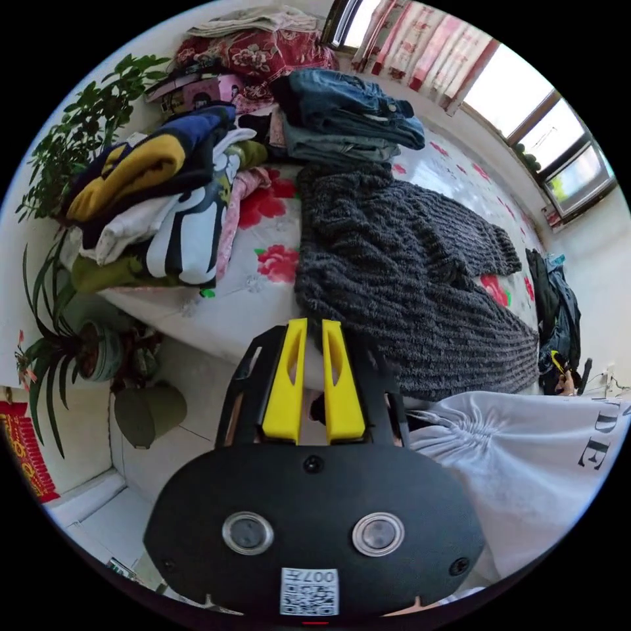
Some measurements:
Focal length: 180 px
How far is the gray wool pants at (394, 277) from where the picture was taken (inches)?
approximately 12.4 in

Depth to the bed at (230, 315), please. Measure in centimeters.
approximately 28.0 cm

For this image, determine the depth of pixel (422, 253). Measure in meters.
approximately 0.349 m

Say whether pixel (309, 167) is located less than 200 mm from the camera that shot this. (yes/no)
no

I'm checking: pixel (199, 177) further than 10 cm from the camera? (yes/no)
yes

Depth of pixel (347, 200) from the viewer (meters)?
approximately 0.325 m

